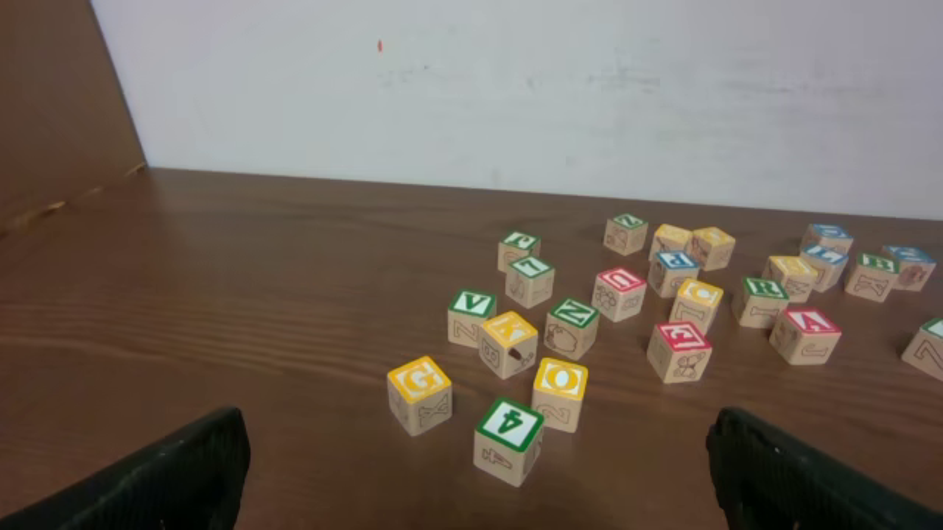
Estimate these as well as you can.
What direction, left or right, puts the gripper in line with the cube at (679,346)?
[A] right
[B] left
[A] right

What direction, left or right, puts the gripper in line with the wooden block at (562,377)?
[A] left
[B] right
[B] right

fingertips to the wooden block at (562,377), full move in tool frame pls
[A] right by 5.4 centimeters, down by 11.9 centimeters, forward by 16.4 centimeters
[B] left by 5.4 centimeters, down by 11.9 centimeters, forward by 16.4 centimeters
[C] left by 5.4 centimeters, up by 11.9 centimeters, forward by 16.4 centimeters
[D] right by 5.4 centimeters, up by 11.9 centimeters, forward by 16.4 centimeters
[A] right by 5.4 centimeters, down by 11.9 centimeters, forward by 16.4 centimeters

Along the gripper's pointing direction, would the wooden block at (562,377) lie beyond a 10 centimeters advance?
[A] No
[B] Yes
[B] Yes

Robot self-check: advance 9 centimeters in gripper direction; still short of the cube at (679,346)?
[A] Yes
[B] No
[A] Yes

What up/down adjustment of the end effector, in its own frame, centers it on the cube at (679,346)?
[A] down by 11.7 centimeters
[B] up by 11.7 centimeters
[A] down by 11.7 centimeters

